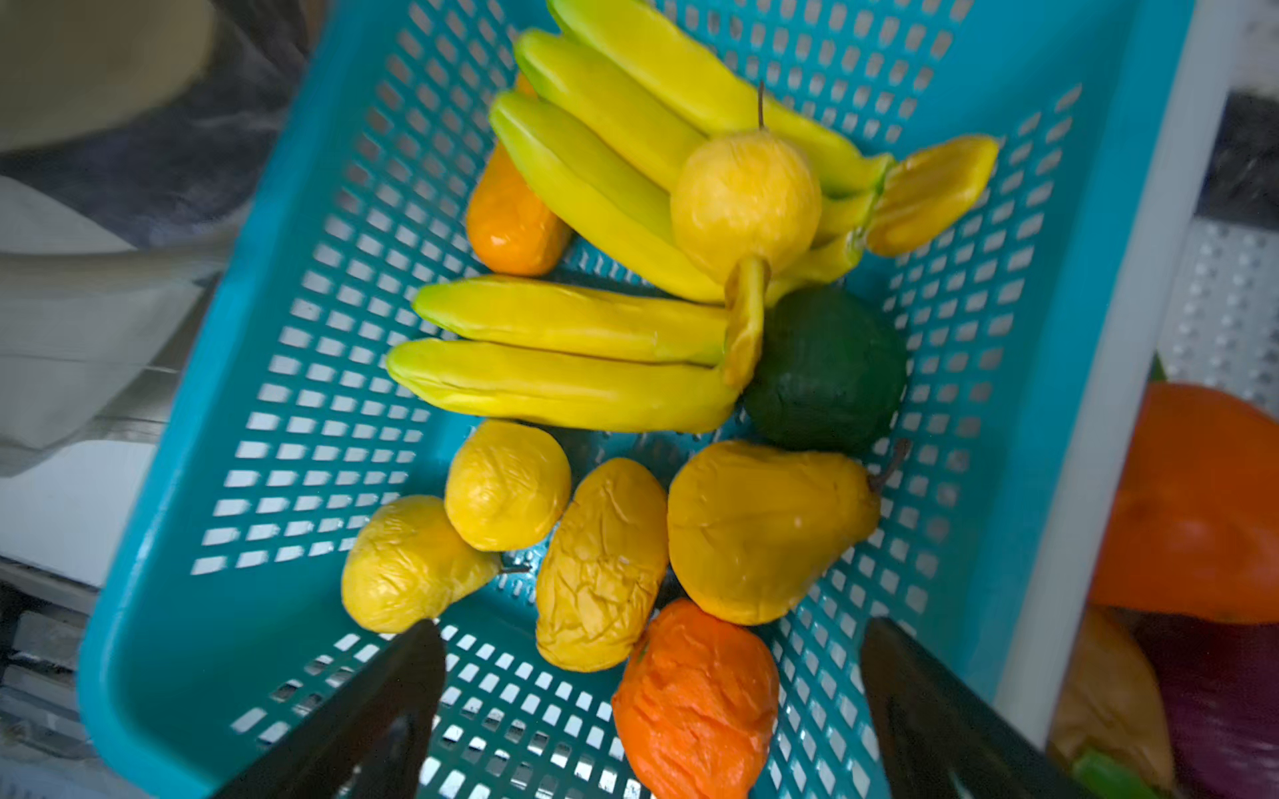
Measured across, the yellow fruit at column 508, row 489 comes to 2 in.
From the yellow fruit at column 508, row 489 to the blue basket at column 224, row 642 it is 5 in.
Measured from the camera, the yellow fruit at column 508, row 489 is 7 in away.
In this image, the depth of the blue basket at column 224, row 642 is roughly 7 in.
